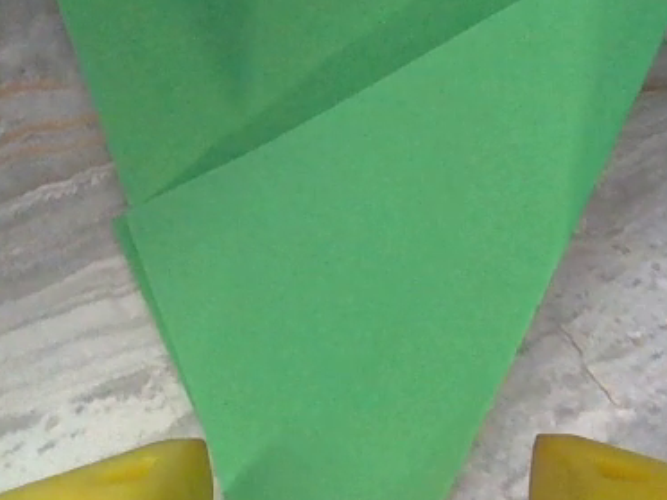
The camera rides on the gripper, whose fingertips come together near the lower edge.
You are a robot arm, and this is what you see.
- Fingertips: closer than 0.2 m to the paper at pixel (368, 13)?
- yes
